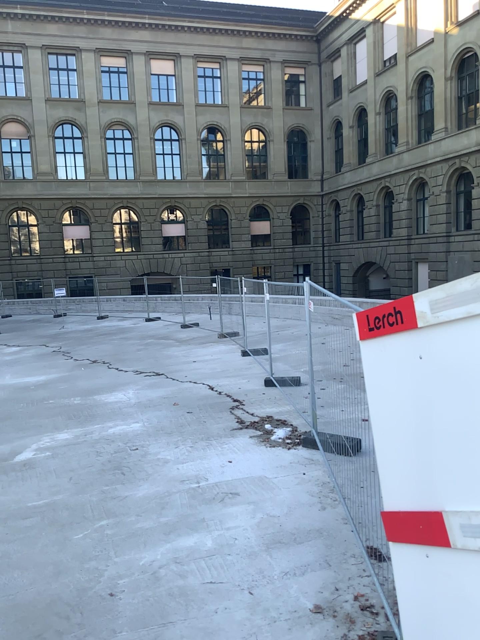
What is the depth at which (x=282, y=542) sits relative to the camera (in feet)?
14.0

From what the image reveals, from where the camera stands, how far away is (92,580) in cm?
388

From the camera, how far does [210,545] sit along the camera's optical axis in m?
4.26

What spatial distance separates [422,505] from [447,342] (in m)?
0.76

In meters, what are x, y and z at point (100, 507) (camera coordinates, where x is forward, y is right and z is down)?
(4.88, -1.28, 1.80)

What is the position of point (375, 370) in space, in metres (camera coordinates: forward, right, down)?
(2.68, 0.69, 0.29)

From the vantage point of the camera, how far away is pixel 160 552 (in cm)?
418

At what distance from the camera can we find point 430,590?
2.36m

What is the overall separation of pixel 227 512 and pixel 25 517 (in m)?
1.81

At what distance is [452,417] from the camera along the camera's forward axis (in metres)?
2.17

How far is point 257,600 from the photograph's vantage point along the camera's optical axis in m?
3.62

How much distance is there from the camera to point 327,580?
12.5 feet

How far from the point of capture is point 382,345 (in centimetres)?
259

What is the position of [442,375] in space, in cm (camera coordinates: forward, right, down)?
(221, 85, 26)
